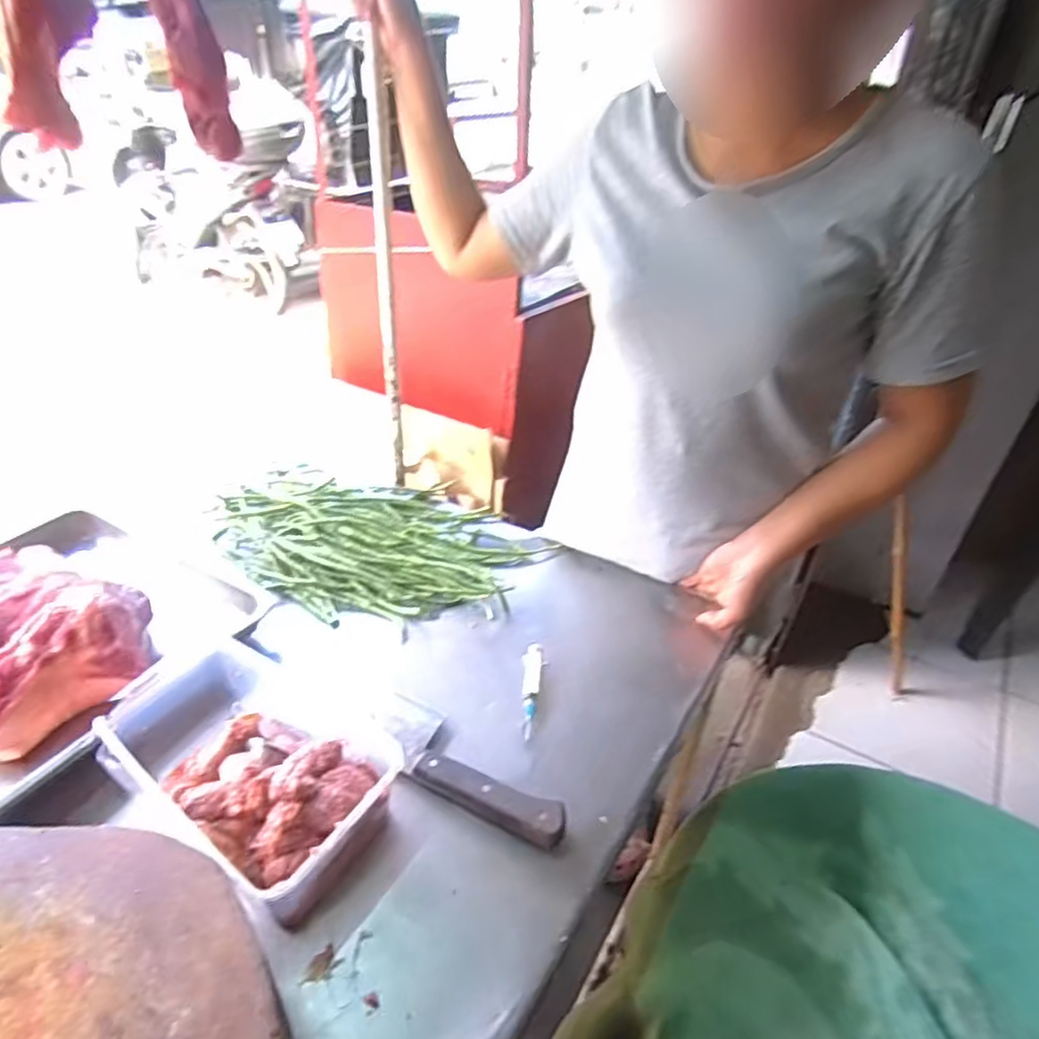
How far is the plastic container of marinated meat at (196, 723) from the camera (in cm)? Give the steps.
Edge pixels: (145, 682), (360, 851)
Real size ≈ 23.2 cm
Apparent size = √((360 − 145)² + (851 − 682)²) = 273 px
Focal length ≈ 670 px
Depth = focal length × real size / apparent size = 670 × 23.2 / 273 = 56.9 cm
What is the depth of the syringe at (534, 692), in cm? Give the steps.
Edge pixels: (533, 643), (530, 739)
Real size ≈ 9.9 cm
Apparent size = √((533 − 530)² + (739 − 643)²) = 96 px
Depth = focal length × real size / apparent size = 670 × 9.9 / 96 = 69.1 cm
